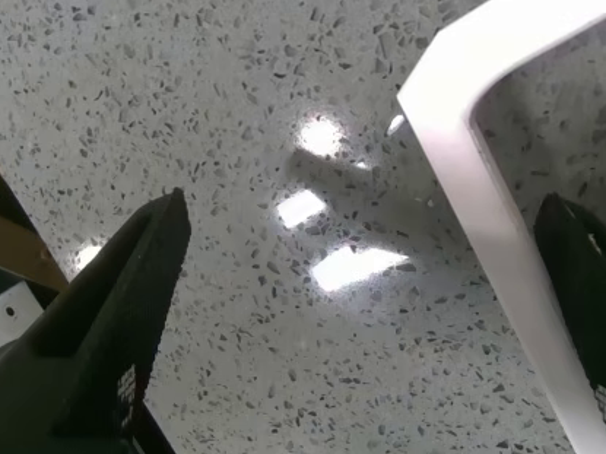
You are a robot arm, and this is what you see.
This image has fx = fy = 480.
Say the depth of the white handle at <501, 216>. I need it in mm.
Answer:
Estimated at 104 mm.
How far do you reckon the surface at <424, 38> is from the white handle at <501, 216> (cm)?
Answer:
5.9 cm or so.
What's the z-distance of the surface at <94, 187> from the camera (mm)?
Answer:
191 mm.
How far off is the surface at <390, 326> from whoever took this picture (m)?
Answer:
Looks like 0.160 m.
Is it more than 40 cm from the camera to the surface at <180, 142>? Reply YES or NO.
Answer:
NO
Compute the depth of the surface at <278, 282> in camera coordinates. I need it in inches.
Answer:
I'd say 6.8 in.
